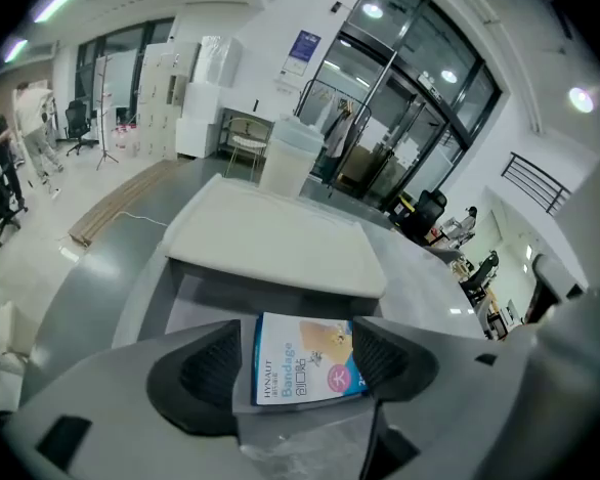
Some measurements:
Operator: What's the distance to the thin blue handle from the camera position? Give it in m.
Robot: I can't spot any thin blue handle.
